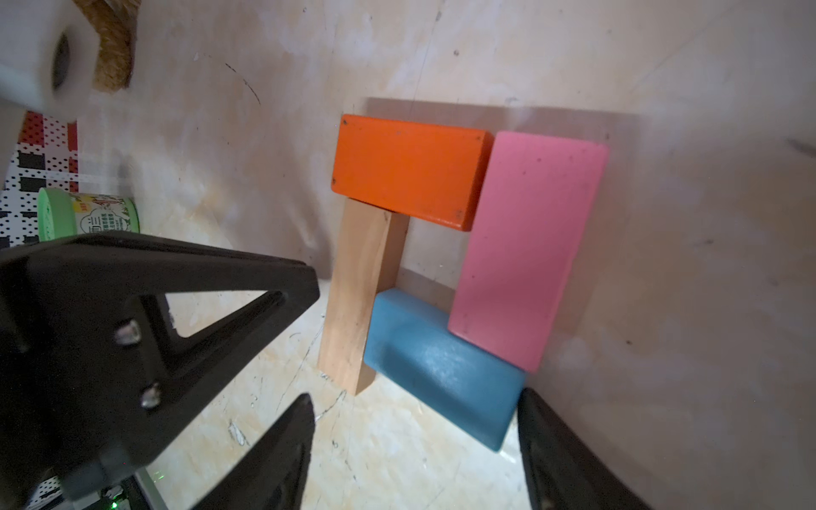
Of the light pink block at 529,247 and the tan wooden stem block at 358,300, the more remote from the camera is the tan wooden stem block.
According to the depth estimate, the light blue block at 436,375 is 10 cm from the camera.
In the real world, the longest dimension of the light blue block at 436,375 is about 6 cm.
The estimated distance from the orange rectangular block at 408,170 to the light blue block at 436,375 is 7 cm.
